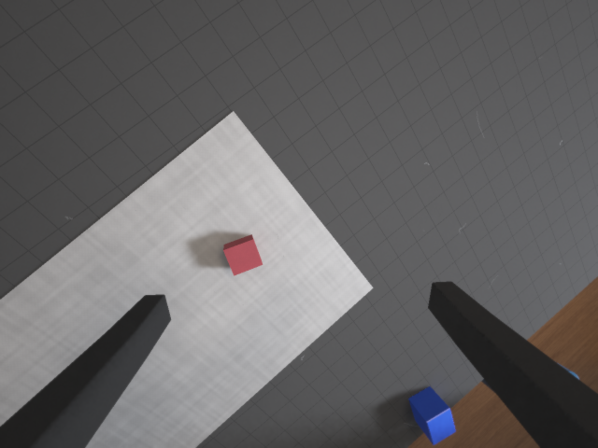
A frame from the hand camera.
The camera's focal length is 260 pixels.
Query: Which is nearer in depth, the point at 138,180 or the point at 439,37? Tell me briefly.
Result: The point at 138,180 is nearer the lens.
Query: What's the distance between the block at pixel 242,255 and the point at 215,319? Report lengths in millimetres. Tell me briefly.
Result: approx 70 millimetres
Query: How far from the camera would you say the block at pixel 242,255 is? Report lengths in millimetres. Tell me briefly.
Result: I'd estimate 205 millimetres.
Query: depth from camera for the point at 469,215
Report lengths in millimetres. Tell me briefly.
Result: It's roughly 274 millimetres from the lens.
